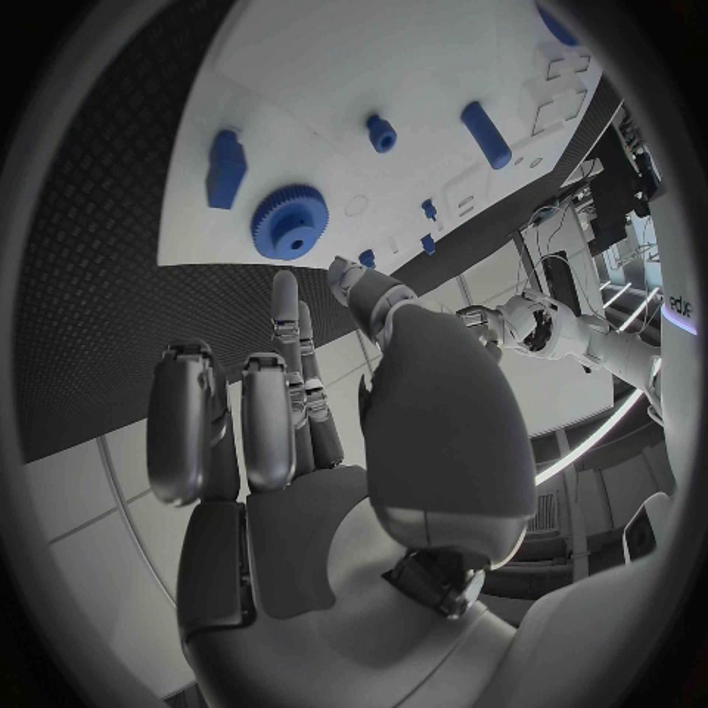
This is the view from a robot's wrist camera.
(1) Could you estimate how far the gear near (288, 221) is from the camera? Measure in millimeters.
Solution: 124
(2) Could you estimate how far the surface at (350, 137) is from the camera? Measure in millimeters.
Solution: 99
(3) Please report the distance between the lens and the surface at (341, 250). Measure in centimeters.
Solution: 24.0
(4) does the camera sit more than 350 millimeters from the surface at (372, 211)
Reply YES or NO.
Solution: NO
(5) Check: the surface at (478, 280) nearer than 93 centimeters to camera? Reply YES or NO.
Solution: NO
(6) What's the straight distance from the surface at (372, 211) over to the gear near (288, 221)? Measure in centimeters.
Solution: 10.6
